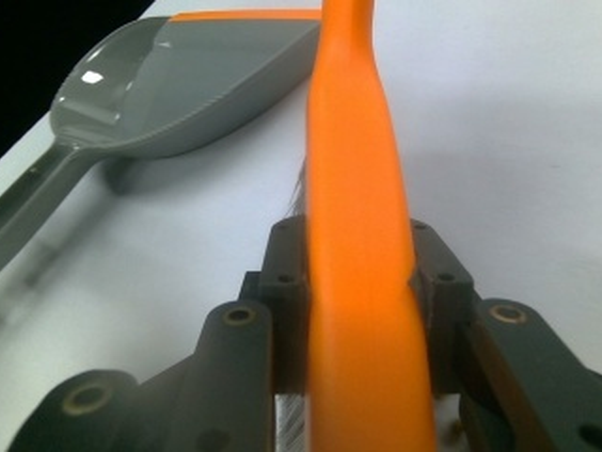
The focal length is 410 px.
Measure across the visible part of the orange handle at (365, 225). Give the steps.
Actual size: about 2.0 cm
Opposite edges: (309, 225), (409, 225)
Apparent size = 409 - 309 = 100 px
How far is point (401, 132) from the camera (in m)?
0.174
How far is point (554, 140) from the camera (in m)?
0.144
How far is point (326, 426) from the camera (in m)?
0.066
